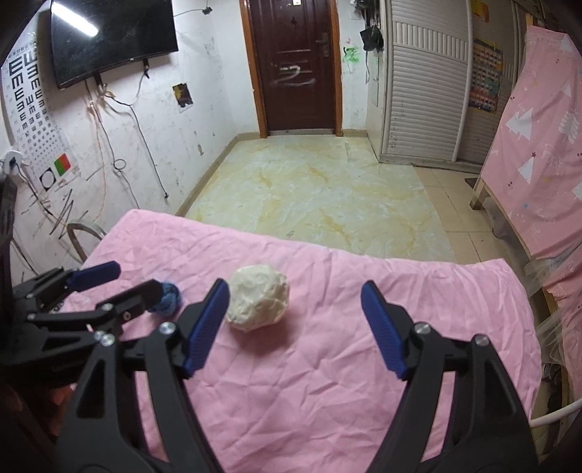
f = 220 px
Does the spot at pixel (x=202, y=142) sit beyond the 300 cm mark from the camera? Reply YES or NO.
NO

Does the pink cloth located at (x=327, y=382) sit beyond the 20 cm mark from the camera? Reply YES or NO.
NO

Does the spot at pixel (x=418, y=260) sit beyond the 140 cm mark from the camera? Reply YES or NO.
NO

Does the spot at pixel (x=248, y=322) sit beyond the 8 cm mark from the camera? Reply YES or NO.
YES

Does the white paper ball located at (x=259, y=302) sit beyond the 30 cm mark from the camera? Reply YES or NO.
NO

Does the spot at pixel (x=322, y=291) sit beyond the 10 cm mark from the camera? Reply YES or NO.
YES

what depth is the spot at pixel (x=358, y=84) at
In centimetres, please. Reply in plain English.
The spot at pixel (x=358, y=84) sits about 180.3 cm away.

